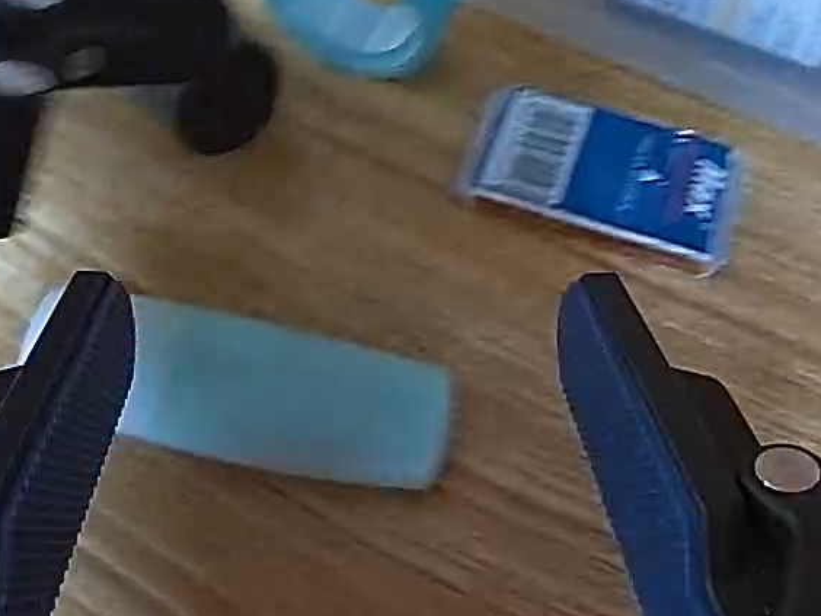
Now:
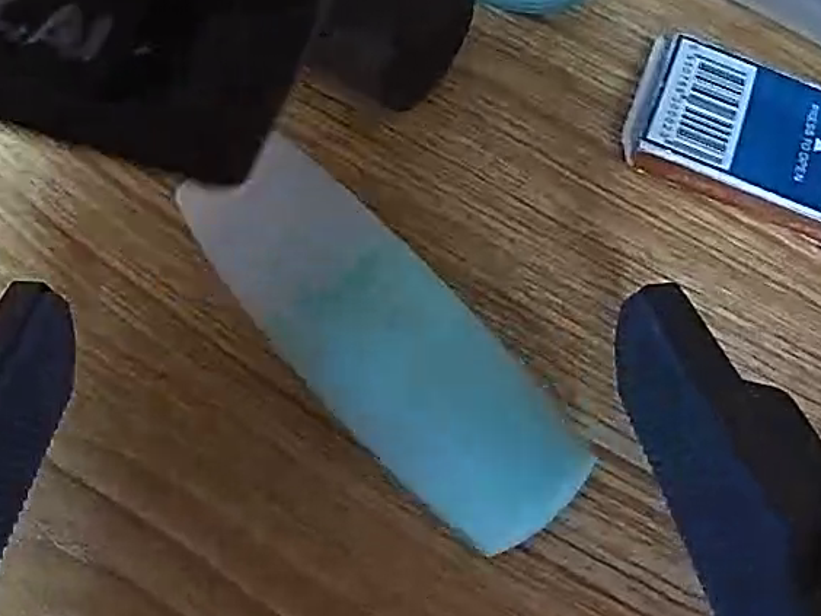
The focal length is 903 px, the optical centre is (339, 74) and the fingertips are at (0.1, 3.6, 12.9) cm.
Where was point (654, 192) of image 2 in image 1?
[489, 231]
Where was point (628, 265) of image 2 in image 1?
[465, 298]
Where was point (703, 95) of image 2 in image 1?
[535, 139]
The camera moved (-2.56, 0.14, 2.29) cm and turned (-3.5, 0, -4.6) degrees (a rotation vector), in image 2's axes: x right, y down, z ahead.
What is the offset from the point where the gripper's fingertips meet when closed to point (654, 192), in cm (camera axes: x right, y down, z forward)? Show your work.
Same point in image 1: (489, 231)
Lens distortion: significant, but it mostly cancels in the depth
Without the rotation = (489, 231) rotated by (3.5, 0, 4.6) degrees = (477, 186)
Disparity in x = 477 - 654 = -177 px
Pixels from centre = 477 - 339 = 138 px
Depth = (focal length × move right - pixels from centre × move ahead) / disparity = (903 × (-2.56) - 138 × 2.29) / (-177) = (-2311.68 - 316.02) / (-177) = -2627.7 / (-177) = 14.8 cm
Right of the camera ≈ 5.5 cm
Down from the camera ≈ 2.1 cm
Offset = (right, down, depth) - fingertips = (5.5, 2.1, 14.8) - (0.1, 3.6, 12.9) = (5.4, -1.5, 1.9) cm
Would the fingertips close on that exact spot? no
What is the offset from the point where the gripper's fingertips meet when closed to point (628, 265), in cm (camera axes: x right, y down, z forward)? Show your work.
Same point in image 1: (465, 298)
Lens distortion: significant, but it mostly cancels in the depth
Without the rotation = (465, 298) rotated by (3.5, 0, 4.6) degrees = (447, 250)
Disparity in x = 447 - 628 = -181 px
Pixels from centre = 447 - 339 = 108 px
Depth = (focal length × move right - pixels from centre × move ahead) / disparity = (903 × (-2.56) - 108 × 2.29) / (-181) = (-2311.68 - 247.32) / (-181) = -2559 / (-181) = 14.1 cm
Right of the camera ≈ 4.8 cm
Down from the camera ≈ 3.2 cm
Offset = (right, down, depth) - fingertips = (4.8, 3.2, 14.1) - (0.1, 3.6, 12.9) = (4.7, -0.4, 1.2) cm
Would the fingertips close on that exact spot? maybe
